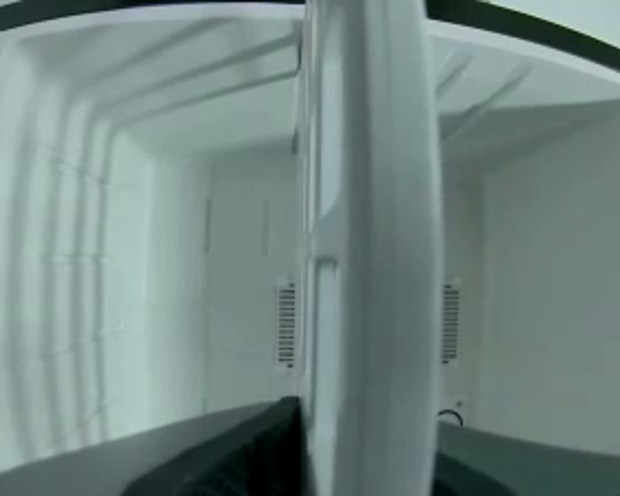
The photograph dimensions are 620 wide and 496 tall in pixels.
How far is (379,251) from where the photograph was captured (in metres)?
0.050

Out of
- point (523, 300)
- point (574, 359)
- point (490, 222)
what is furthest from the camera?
point (490, 222)

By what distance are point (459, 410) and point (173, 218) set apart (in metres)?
0.382

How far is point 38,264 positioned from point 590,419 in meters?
0.414

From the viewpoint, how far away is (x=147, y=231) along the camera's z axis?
12.65 inches

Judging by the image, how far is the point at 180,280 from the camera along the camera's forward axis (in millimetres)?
329

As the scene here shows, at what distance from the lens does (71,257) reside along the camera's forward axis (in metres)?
0.211

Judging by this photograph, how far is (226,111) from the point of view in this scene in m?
0.229

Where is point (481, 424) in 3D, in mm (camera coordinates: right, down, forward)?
(197, 204, 339)

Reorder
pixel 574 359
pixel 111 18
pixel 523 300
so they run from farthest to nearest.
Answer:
pixel 523 300 > pixel 574 359 > pixel 111 18

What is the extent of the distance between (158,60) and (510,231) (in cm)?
34.0

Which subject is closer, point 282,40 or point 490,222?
point 282,40

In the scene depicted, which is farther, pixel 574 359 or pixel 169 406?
pixel 169 406

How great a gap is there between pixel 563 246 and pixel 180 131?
13.30 inches

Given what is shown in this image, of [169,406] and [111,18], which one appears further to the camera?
[169,406]

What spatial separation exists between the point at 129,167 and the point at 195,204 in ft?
0.252

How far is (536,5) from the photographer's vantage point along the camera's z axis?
0.718 meters

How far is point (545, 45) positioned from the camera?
148 mm

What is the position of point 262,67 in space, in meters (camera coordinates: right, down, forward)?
(-0.027, -0.104, 0.176)

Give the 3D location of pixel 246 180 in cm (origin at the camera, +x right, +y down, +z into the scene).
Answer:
(-6.5, -7.0, 33.6)

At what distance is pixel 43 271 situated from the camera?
0.593 ft

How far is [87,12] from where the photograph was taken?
0.422 feet

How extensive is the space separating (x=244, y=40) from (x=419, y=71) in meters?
0.138
